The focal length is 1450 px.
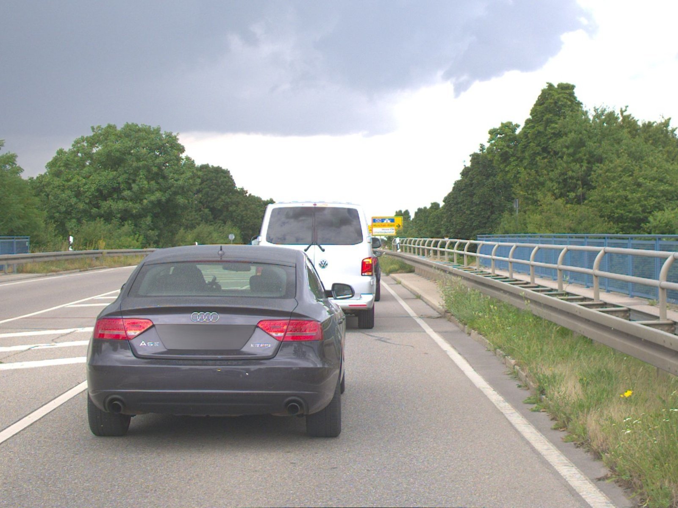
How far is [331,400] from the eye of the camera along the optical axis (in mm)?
9756

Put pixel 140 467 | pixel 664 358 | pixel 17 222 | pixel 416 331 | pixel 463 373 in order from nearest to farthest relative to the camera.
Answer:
pixel 140 467
pixel 664 358
pixel 463 373
pixel 416 331
pixel 17 222

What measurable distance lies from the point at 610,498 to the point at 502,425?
10.1 feet

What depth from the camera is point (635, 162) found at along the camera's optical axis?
55589 mm

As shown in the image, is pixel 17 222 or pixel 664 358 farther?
pixel 17 222

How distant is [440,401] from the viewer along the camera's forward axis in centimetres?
1304

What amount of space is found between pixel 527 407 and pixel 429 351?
5.79 m

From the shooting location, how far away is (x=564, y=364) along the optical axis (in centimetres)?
1379

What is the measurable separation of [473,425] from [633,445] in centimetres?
241

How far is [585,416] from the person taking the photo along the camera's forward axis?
10.8 meters

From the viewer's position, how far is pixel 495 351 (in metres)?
18.5

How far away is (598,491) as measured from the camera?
338 inches

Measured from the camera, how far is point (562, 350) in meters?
15.2

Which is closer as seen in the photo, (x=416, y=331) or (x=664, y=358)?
(x=664, y=358)

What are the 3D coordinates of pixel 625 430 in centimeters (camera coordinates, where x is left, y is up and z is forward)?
(-187, -114, 947)

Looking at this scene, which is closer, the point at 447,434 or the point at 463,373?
the point at 447,434

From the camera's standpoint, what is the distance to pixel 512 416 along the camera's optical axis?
12.0 meters

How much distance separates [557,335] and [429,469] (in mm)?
7382

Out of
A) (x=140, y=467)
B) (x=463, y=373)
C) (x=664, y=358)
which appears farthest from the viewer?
(x=463, y=373)

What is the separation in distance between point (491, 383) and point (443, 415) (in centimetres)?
253

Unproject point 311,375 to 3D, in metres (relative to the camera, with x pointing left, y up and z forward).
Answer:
(0.18, -0.80, 9.60)

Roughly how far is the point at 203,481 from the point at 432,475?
1.45 metres

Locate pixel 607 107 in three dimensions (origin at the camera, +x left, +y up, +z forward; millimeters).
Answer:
(-10511, 5698, 56658)
